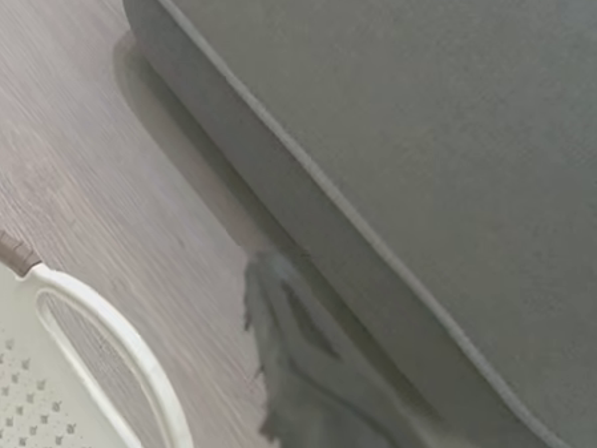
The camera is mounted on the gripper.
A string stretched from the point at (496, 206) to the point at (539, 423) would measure 6 inches.
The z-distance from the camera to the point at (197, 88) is 22 inches.
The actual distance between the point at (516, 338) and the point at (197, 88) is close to 12 inches.
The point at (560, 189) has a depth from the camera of 17 inches.
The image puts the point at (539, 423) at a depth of 19 inches.
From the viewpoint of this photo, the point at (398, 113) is 18 inches away.
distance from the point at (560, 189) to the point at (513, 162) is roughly 1 inch
